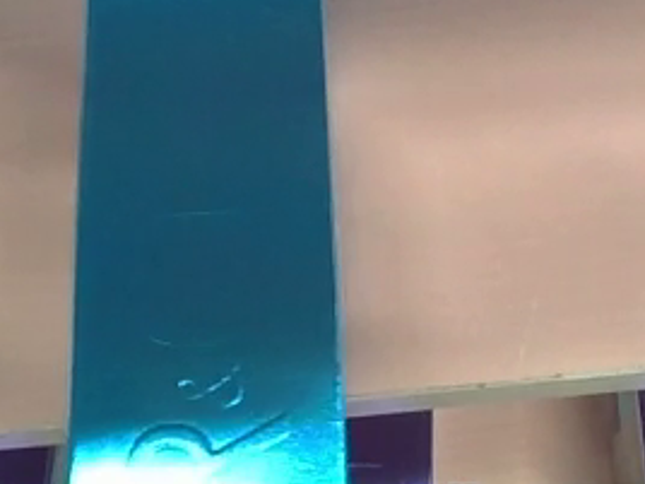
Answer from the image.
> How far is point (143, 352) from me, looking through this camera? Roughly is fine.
136 millimeters.
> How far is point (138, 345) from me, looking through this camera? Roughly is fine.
137 millimeters.
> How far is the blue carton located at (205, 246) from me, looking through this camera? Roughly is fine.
143 millimeters.
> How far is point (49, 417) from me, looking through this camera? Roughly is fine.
178 millimeters.
